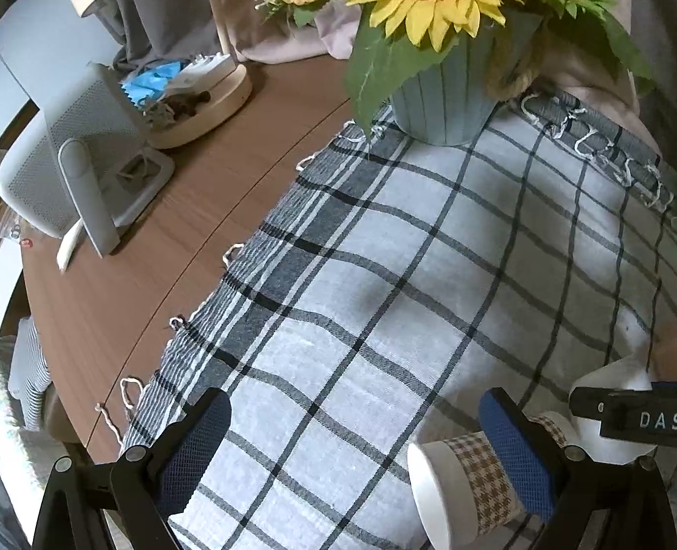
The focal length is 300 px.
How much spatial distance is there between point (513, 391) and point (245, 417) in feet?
0.63

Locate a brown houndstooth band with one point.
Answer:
(490, 489)

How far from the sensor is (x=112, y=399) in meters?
0.22

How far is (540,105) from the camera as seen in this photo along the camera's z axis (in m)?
0.25

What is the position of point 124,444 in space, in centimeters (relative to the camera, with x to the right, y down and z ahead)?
(-20.1, 14.7, 19.4)

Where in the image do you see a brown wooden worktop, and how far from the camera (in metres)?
(171,245), 0.274 metres

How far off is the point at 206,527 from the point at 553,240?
0.37 meters

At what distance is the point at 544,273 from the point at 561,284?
0.73 inches

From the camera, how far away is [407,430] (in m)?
0.17

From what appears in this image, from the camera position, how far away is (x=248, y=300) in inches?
8.93

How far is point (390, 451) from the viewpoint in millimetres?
171

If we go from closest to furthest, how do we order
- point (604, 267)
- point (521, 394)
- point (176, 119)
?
point (521, 394) → point (604, 267) → point (176, 119)

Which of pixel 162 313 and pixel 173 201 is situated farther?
pixel 173 201

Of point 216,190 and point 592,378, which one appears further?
point 216,190

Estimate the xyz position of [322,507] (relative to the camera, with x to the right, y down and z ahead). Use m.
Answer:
(-0.013, 0.155, 0.160)

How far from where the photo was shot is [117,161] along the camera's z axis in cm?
23.6

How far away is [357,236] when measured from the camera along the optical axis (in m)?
0.24

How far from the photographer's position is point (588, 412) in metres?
0.11

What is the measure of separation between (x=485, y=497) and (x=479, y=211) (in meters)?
0.21
